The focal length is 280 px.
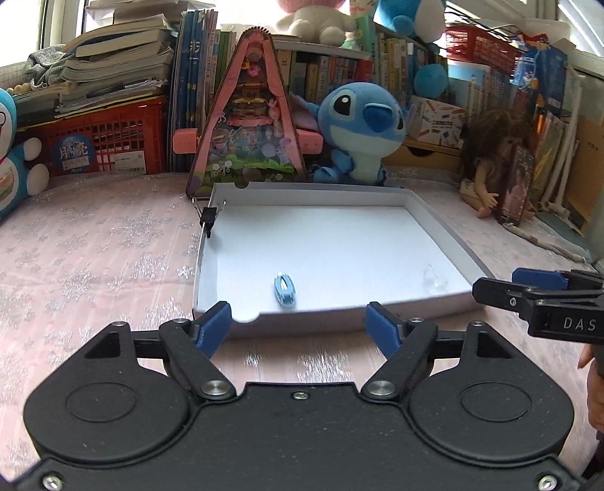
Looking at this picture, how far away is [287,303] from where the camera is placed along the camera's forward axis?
0.786 ft

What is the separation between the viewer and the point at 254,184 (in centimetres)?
38.2

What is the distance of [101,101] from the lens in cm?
33.2

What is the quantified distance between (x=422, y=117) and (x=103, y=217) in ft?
1.979

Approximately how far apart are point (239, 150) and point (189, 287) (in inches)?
8.79

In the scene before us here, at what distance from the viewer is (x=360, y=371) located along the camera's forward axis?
0.197 m

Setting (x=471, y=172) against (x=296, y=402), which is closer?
(x=296, y=402)

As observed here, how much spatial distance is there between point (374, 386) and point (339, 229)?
12.23 inches

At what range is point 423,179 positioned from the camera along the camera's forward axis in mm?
544

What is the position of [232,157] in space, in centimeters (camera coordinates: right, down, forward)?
(-9.7, -11.6, 38.8)

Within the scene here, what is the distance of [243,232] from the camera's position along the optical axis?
1.090ft

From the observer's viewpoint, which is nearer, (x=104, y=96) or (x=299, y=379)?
(x=299, y=379)

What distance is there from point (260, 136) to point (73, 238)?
11.69 inches

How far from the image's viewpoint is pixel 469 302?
0.807ft

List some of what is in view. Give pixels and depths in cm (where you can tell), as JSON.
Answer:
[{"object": "pink triangular toy house", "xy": [251, 124], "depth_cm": 37.4}, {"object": "shallow white box lid", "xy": [446, 234], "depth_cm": 34.4}, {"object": "red crate", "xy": [102, 143], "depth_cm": 38.9}, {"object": "clear plastic cup", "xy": [433, 280]}, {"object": "small blue clip", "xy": [285, 289], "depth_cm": 24.6}, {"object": "black binder clip", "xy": [210, 219], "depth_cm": 28.8}]

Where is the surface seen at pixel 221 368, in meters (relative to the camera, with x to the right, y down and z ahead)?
(-0.058, 0.096, 0.186)

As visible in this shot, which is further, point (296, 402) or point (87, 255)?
point (87, 255)

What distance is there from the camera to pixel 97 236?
0.937ft
